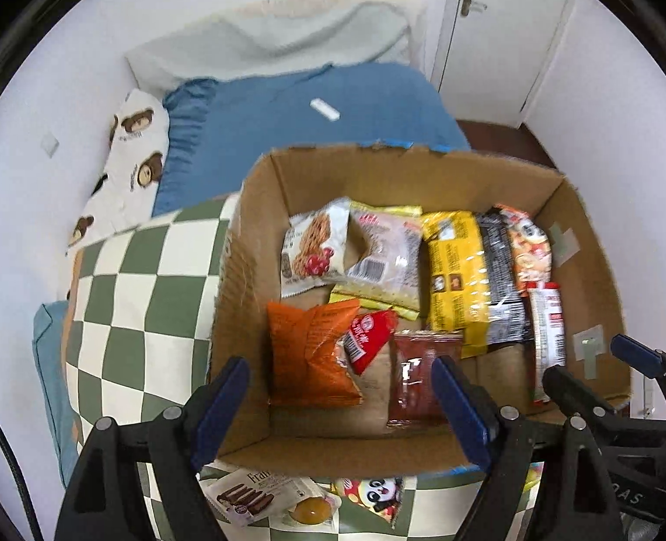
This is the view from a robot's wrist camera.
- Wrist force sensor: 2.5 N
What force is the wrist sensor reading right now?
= The wrist force sensor is reading 2.5 N.
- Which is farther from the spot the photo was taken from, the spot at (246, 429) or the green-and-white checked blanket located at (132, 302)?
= green-and-white checked blanket located at (132, 302)
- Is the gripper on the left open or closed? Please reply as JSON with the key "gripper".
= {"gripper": "open"}
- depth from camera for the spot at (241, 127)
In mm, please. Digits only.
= 896
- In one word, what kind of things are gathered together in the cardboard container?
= Snacks
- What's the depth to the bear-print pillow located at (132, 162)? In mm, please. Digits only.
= 768
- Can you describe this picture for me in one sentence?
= Black robot grippers are positioned around an open cardboard box of packaged snacks on a green-and-white checked cloth, with a bed and a bear-print pillow nearby.
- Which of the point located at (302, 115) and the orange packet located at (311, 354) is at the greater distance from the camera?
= point located at (302, 115)
